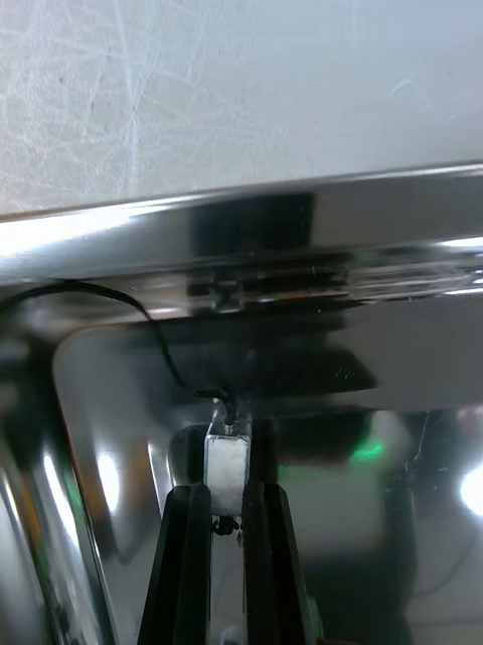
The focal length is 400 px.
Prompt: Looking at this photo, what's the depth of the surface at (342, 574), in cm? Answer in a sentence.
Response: In this image, the depth of the surface at (342, 574) is roughly 11.8 cm.

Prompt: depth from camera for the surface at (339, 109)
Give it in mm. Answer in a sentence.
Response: In camera coordinates, the surface at (339, 109) has a depth of 88 mm.

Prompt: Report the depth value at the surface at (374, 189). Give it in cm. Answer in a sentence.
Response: The depth of the surface at (374, 189) is 6.2 cm.

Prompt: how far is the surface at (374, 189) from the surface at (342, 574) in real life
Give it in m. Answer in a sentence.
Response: The distance from the surface at (342, 574) to the surface at (374, 189) is 0.114 m.

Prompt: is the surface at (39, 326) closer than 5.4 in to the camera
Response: Yes

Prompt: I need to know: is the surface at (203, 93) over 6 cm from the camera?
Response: Yes

